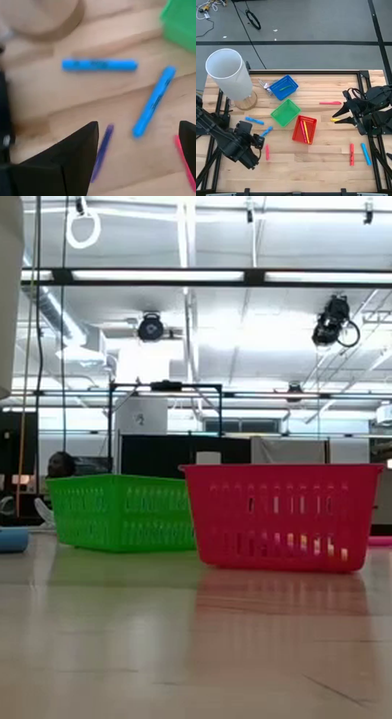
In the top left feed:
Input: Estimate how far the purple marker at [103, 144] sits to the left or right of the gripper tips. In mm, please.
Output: Around 43 mm to the left.
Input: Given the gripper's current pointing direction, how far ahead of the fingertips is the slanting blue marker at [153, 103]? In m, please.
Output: About 0.152 m, forward only.
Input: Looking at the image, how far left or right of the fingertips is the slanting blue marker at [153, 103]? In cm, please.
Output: Just about 3.3 cm to the right.
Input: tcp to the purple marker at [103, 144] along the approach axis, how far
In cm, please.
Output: Looks like 13.5 cm.
